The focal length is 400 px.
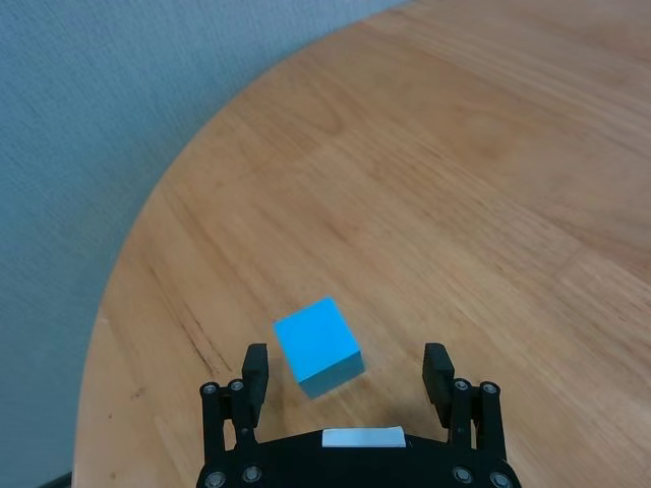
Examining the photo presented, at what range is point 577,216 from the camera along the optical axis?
8.67 inches

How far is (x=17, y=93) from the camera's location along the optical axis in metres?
0.305

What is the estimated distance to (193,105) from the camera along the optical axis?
1.209 feet

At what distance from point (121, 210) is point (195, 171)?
0.593 ft

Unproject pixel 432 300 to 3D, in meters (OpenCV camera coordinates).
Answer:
(0.058, 0.027, 0.207)

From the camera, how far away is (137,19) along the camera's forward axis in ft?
0.982

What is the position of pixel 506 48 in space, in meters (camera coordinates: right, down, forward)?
(0.145, -0.157, 0.311)

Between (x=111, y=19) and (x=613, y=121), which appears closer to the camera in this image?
(x=613, y=121)

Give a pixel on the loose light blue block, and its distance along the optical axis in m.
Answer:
(318, 345), 0.172 m

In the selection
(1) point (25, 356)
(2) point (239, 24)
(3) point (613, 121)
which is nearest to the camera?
(3) point (613, 121)

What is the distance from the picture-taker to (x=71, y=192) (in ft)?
1.263

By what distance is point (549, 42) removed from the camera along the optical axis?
30.6 cm

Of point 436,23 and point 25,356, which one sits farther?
point 25,356

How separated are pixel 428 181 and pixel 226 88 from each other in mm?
222

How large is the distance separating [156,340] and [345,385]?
10.8cm

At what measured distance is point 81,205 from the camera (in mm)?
401

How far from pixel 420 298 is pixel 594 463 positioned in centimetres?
9.7

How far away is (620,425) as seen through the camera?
16.4 cm
